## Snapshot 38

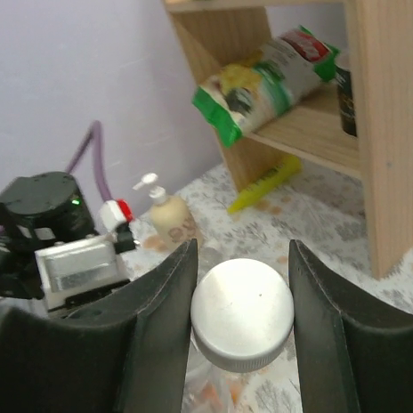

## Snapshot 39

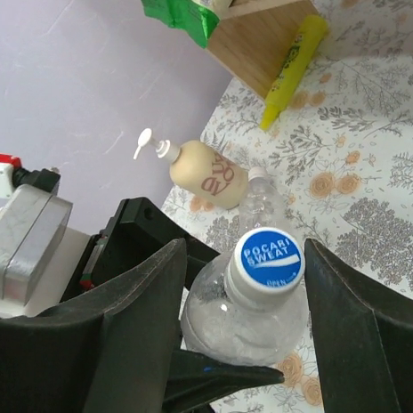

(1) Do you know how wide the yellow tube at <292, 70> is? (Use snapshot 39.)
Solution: The physical width of the yellow tube at <292, 70> comes out to 3.8 cm.
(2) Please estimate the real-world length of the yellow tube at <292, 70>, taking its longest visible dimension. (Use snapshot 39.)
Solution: The longest side of the yellow tube at <292, 70> is approximately 21.4 cm.
